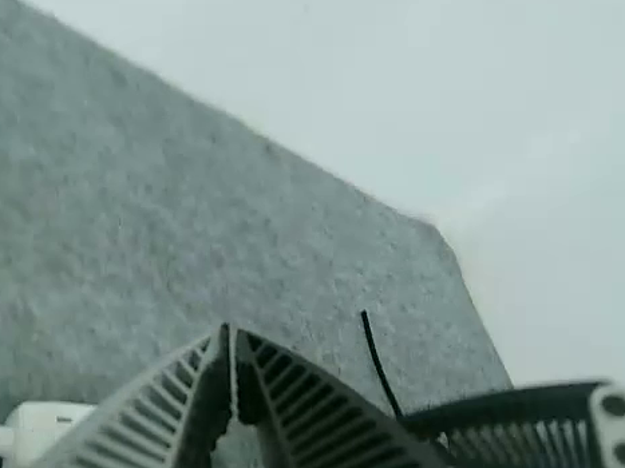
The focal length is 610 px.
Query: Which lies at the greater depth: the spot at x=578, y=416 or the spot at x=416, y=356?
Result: the spot at x=416, y=356
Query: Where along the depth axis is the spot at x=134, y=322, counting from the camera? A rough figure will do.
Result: around 30 cm
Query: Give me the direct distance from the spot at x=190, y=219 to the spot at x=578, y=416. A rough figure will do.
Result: around 27 cm
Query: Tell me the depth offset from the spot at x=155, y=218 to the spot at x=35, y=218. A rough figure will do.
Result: around -7 cm
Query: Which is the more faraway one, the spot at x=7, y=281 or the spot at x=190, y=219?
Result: the spot at x=190, y=219
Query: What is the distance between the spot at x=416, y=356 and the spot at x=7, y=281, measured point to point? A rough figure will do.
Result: around 36 cm
